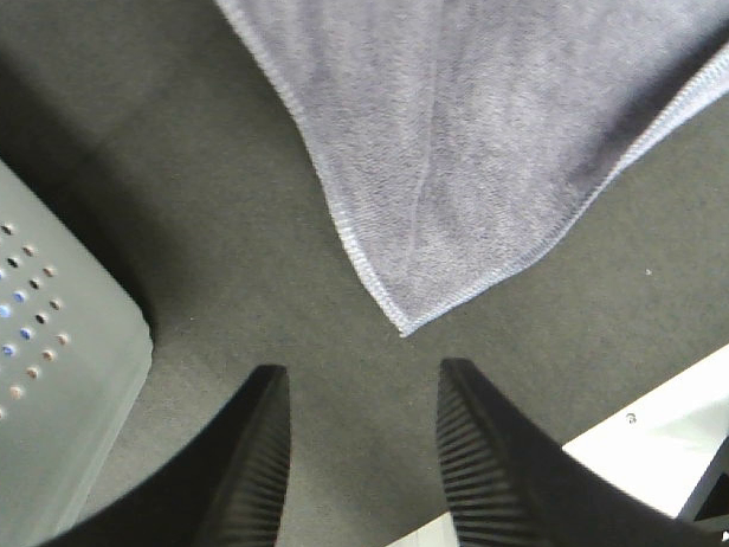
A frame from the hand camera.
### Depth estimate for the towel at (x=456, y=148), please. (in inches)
~9.2 inches

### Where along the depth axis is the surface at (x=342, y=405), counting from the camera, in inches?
~11.7 inches

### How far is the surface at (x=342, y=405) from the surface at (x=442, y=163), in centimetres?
~13.4 centimetres

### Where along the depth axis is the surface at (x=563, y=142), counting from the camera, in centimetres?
~23.1 centimetres

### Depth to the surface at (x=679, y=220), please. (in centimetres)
~24.6 centimetres

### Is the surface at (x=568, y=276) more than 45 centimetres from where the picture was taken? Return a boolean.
false

